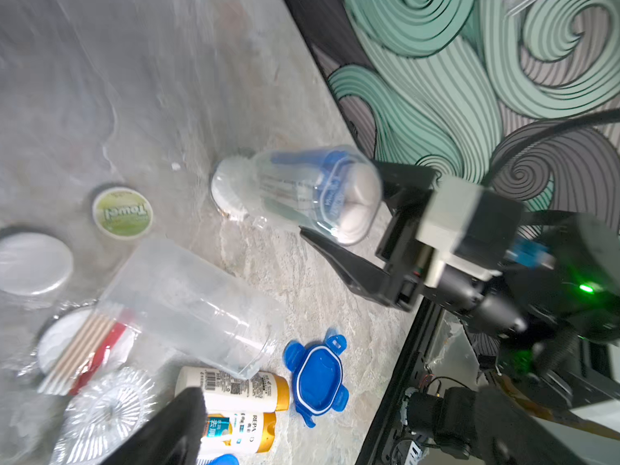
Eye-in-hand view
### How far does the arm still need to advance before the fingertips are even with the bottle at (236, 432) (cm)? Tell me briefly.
Approximately 10.7 centimeters.

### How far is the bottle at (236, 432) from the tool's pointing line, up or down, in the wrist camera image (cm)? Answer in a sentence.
Offset is 20.5 centimeters down.

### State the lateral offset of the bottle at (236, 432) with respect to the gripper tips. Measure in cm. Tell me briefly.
For the bottle at (236, 432): 10.5 centimeters left.

